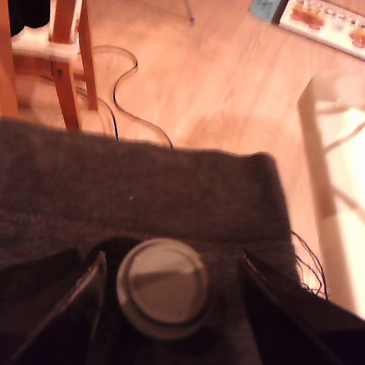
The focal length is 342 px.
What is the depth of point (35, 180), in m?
0.173
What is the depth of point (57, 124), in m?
1.145
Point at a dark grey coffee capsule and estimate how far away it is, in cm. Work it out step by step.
Location: (163, 288)
Edge pixels: (163, 238), (163, 339)
Span in the image = 339 - 238 = 101 px
True span ≈ 3.5 cm
Distance from the camera = focal length * true span / span in the image = 342 * 3.5 / 101 = 11.9 cm
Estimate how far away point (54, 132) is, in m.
0.195
